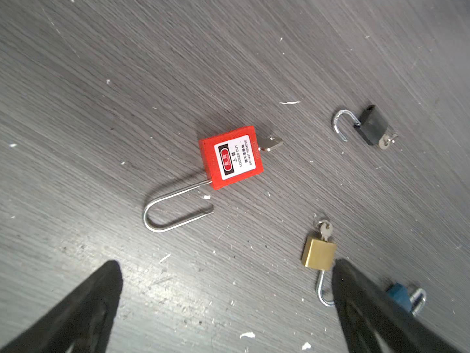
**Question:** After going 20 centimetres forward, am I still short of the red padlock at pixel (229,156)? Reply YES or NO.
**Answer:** NO.

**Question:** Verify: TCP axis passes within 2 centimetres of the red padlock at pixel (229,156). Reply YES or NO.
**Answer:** YES.

